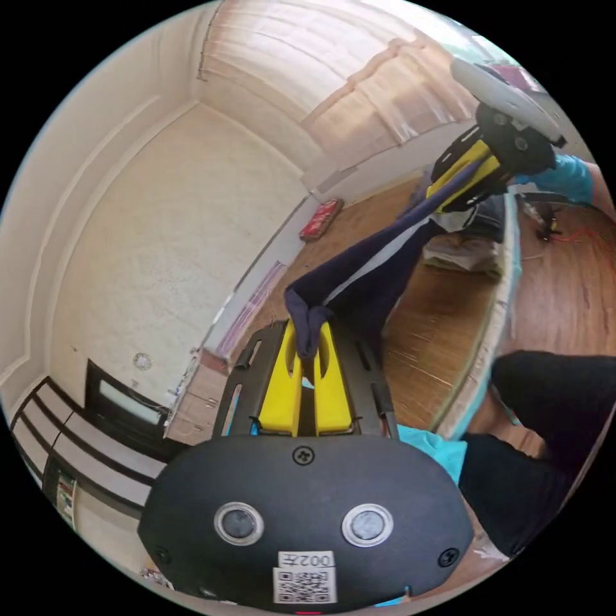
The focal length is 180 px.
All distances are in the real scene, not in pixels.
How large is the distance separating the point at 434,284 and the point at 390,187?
3.956 ft

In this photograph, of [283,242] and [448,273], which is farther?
[283,242]

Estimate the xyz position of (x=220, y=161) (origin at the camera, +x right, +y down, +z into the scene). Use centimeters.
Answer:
(-105.8, -177.3, 150.0)

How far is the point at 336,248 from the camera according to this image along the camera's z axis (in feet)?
4.493

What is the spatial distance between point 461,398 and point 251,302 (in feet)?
6.605

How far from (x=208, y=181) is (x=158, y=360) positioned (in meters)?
2.121

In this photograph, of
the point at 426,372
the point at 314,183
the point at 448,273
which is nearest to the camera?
the point at 426,372

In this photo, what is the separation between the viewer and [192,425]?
4.961 feet

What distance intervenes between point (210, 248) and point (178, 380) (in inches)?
63.15

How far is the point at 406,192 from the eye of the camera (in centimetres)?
99.5

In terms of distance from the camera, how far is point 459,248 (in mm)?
439

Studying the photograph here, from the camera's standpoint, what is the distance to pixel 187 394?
1463 mm

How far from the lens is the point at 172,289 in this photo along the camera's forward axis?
5.234 ft

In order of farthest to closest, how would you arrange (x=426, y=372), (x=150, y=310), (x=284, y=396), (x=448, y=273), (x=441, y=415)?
(x=150, y=310) > (x=448, y=273) > (x=426, y=372) > (x=441, y=415) > (x=284, y=396)

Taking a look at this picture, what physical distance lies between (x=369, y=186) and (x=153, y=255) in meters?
2.331

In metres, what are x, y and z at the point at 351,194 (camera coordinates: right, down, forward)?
(0.443, -1.294, 1.699)

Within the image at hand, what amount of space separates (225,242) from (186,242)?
0.437 metres

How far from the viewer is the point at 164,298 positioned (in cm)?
156.4

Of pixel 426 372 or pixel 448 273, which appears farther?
pixel 448 273

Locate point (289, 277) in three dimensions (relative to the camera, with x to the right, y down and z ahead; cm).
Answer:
(-21.8, -36.8, 180.5)

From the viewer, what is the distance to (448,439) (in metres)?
0.271

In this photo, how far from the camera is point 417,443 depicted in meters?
0.306

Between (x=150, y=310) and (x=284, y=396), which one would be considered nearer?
(x=284, y=396)
